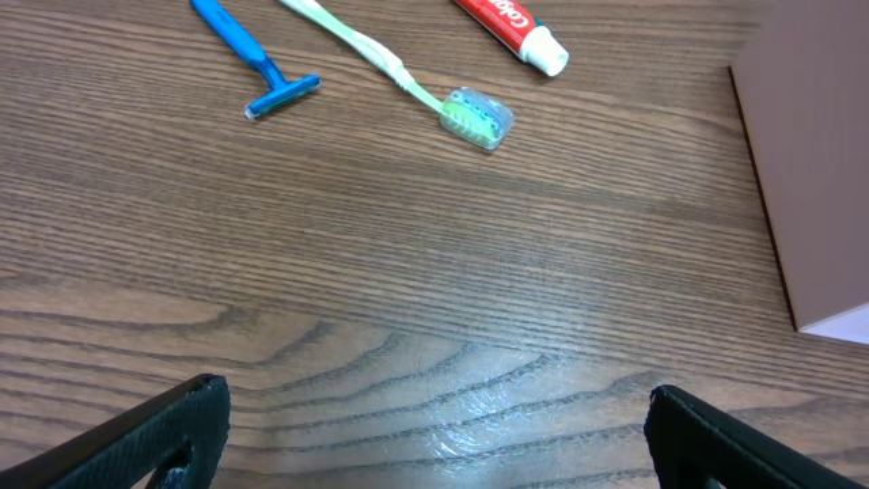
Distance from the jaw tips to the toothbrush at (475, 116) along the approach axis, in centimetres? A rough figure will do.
16 cm

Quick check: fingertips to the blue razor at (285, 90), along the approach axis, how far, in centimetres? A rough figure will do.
17 cm

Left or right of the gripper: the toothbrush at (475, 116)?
right

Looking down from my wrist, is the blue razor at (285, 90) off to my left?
yes

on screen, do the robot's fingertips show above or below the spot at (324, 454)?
above

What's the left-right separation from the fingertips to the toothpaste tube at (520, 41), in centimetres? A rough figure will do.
5 cm to the right

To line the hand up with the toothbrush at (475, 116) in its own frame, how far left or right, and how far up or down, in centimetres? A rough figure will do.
2 cm to the right / 3 cm up

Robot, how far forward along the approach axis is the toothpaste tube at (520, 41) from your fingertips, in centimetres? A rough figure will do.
22 cm

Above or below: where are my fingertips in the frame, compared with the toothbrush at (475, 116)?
below

